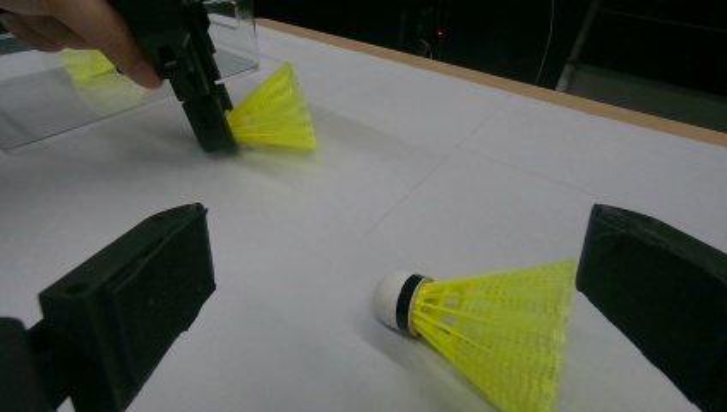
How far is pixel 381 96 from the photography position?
38.0 centimetres

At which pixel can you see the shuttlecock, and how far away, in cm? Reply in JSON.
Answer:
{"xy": [489, 321], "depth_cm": 13.1}

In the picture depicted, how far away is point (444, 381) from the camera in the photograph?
0.154 meters

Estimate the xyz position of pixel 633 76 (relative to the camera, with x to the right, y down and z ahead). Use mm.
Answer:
(950, -454, 1298)

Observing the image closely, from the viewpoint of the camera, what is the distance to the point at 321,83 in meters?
0.401

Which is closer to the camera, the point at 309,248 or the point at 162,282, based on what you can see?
the point at 162,282

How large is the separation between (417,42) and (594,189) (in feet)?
5.439

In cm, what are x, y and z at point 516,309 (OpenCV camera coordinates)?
(5.3, 3.5, 12.7)

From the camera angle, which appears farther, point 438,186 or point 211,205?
point 438,186

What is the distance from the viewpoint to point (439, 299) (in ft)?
0.495

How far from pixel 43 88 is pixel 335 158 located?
0.308 meters

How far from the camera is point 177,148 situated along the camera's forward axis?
28.8cm

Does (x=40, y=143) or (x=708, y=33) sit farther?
(x=708, y=33)

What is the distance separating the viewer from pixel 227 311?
17.6 cm

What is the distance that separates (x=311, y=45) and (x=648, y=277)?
507 mm

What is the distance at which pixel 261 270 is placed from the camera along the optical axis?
197mm

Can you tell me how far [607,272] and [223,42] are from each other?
403mm

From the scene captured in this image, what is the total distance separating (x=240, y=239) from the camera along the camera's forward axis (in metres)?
0.214
